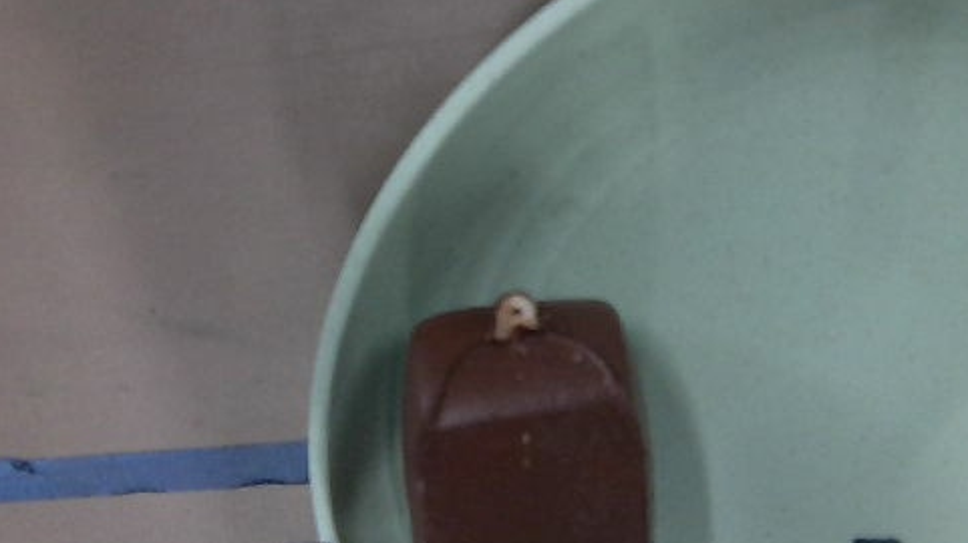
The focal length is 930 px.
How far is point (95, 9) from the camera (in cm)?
15.3
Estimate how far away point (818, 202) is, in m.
0.151
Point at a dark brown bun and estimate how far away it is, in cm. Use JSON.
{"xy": [530, 507], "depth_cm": 13.0}
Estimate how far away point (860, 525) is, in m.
0.173
